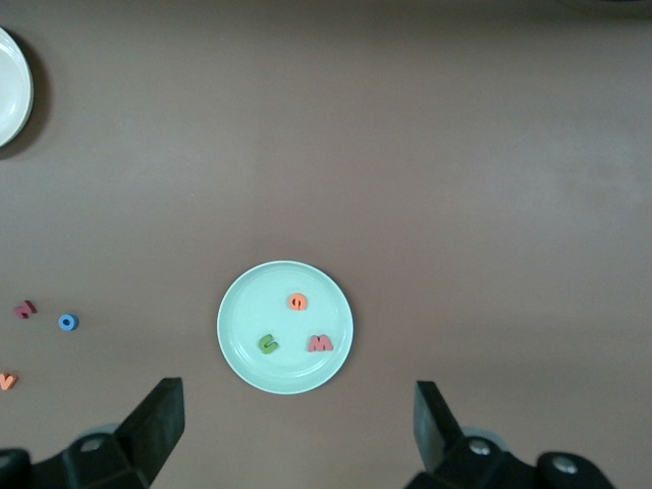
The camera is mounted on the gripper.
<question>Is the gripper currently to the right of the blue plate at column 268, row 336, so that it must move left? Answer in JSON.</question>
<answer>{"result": true}</answer>
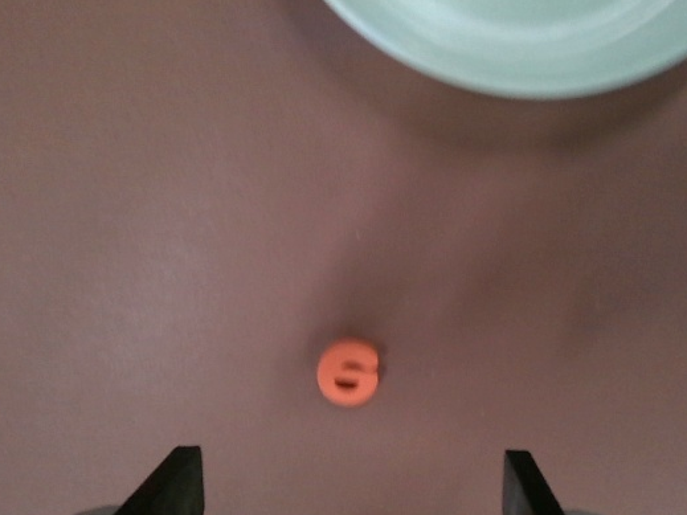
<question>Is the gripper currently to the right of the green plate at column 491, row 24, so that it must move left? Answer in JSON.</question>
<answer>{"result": false}</answer>
